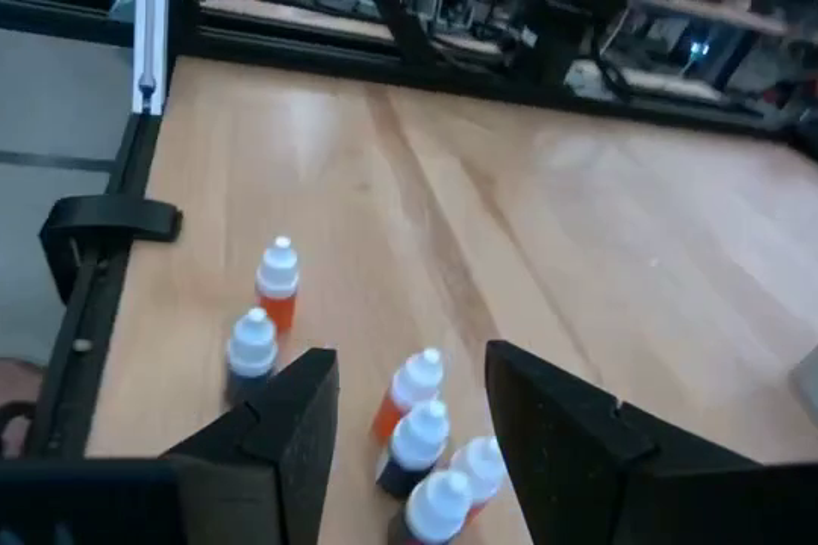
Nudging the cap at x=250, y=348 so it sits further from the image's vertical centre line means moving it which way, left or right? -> left
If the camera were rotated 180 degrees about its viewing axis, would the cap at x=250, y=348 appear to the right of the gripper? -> yes
